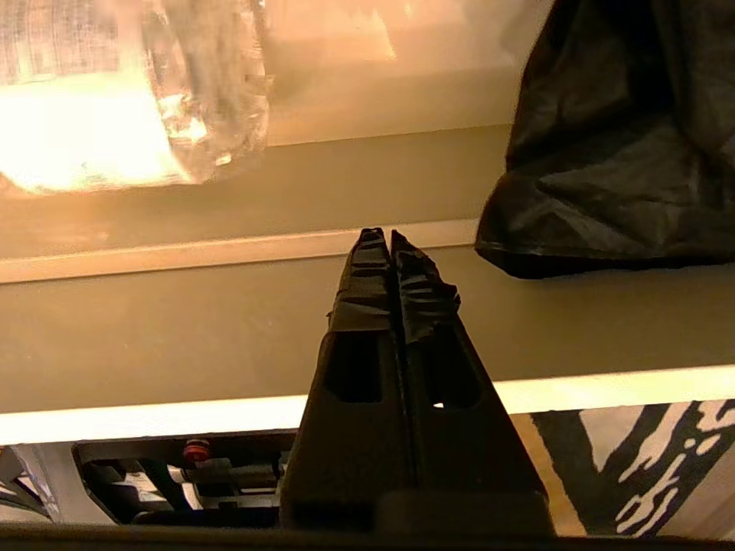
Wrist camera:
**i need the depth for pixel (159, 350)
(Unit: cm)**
16.0

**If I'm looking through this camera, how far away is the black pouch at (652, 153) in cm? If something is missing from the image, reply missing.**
15.3

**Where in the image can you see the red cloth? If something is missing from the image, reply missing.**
missing

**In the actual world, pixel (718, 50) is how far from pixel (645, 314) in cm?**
8.2

